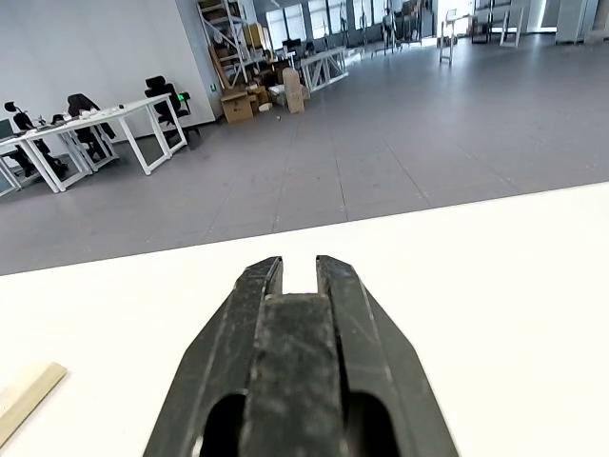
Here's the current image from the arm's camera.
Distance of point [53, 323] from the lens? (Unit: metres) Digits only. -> 0.374
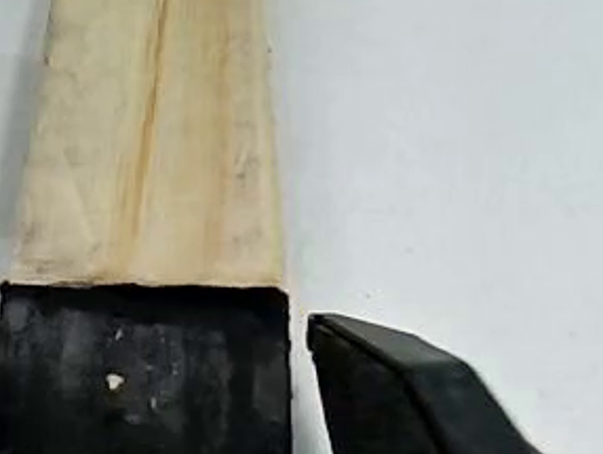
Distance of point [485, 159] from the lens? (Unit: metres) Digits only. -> 0.145
